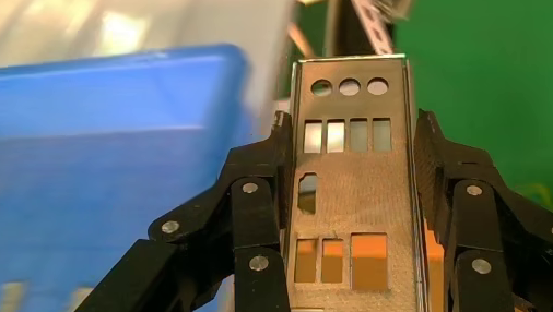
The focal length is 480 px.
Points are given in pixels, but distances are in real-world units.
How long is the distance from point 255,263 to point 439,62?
0.592 metres

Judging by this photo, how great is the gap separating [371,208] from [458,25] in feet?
1.884

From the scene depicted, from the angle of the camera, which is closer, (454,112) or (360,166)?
(360,166)

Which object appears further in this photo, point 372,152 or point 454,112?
point 454,112

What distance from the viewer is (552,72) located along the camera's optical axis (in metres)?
0.531

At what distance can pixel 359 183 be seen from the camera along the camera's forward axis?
0.514 ft

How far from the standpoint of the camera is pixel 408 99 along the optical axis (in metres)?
0.170

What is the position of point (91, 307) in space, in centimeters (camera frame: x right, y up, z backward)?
(-3.3, -2.7, -9.3)

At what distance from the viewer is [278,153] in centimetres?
14.3

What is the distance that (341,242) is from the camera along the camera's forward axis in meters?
0.148

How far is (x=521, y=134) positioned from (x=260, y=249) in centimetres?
50.4

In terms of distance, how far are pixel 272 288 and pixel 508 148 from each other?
0.500 meters

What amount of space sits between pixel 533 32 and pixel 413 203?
540mm

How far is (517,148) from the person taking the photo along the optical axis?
509 millimetres

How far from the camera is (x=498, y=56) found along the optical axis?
58.1 centimetres

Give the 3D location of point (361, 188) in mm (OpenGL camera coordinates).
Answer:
(28, -11, -156)

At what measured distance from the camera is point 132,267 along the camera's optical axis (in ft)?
0.333

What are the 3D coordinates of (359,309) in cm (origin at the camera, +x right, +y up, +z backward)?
(2.4, -4.4, -13.7)

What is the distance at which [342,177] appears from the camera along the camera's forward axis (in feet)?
0.522

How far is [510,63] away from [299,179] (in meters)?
0.511
